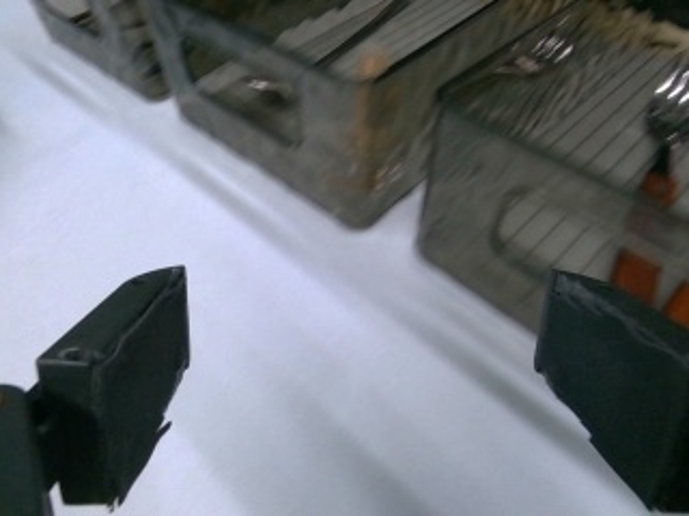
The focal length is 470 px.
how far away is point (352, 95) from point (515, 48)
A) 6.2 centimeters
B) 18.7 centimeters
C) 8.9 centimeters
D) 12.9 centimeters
A
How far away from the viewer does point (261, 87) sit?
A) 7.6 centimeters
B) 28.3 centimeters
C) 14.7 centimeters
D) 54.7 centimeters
B
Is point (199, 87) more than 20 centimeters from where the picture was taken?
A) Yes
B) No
A
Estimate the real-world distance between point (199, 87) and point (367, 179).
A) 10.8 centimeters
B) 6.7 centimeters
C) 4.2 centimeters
A
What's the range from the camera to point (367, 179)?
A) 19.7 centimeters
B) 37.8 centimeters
A
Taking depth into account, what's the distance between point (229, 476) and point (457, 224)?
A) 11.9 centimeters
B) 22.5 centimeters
A
